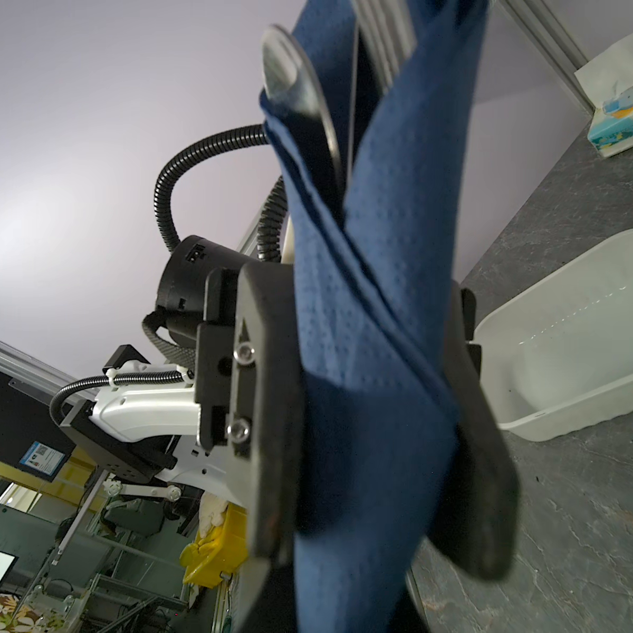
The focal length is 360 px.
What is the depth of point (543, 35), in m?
0.613
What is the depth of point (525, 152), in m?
0.685
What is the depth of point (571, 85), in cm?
64.4
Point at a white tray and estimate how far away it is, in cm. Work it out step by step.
Location: (622, 333)
Edge pixels: (577, 258), (630, 410)
Span in pixels = √((630 - 577)² + (410 - 258)²) = 161 px
Physical span ≈ 16.6 cm
Distance = focal length · physical span / span in pixels = 360 · 16.6 / 161 = 37.1 cm
